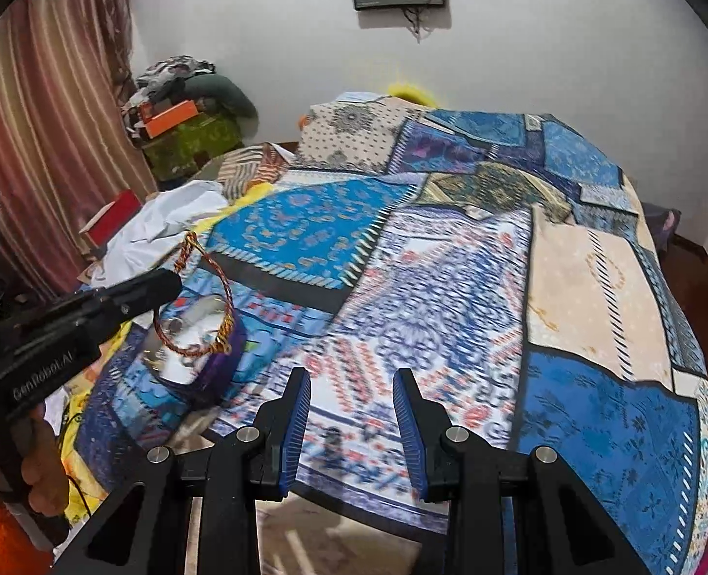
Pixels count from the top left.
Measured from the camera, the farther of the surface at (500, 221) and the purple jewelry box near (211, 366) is the surface at (500, 221).
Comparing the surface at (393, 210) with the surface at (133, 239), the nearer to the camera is the surface at (393, 210).
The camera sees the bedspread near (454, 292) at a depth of 21 centimetres.
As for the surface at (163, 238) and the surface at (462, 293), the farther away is the surface at (163, 238).
